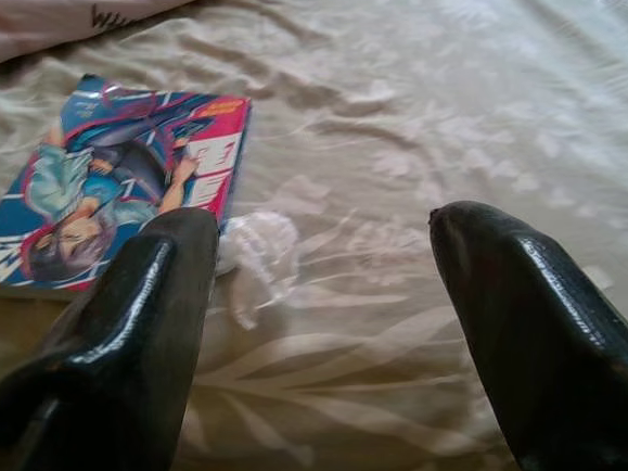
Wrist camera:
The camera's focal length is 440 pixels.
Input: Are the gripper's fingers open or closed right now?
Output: The two fingers are spread wide open.
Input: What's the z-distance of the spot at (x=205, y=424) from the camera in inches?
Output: 10.7 inches.
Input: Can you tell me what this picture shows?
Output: Two shiny black gripper fingers reach over a beige, leaf-patterned cloth where a colorful comic-style book and a crumpled piece of white, plastic-looking material are lying.
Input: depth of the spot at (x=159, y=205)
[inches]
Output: 12.4 inches.
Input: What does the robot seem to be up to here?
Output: Possibly tidying up items on a bed
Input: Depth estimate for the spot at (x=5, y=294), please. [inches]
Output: 10.8 inches.
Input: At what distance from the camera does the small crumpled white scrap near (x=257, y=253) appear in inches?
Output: 11.4 inches.
